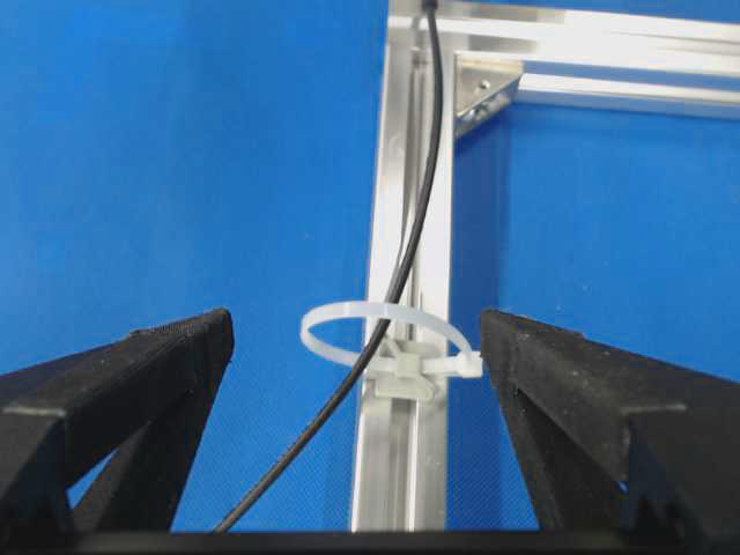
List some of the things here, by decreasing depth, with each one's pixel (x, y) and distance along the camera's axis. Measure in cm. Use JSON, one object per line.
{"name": "metal corner bracket", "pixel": [495, 57], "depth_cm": 31.0}
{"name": "white plastic cable mount", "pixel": [404, 375], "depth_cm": 23.9}

